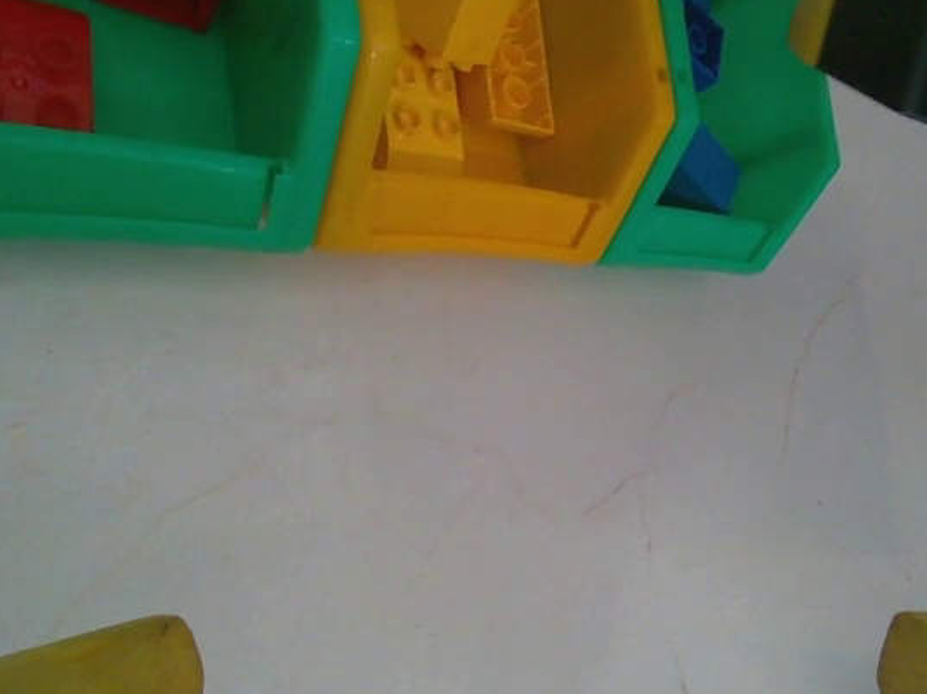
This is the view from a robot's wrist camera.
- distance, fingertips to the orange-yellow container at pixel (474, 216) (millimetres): 172
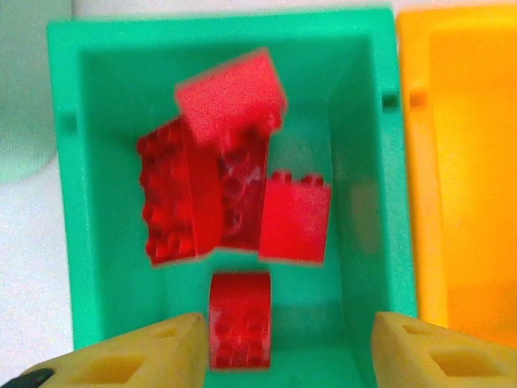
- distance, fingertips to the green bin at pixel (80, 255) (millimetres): 76
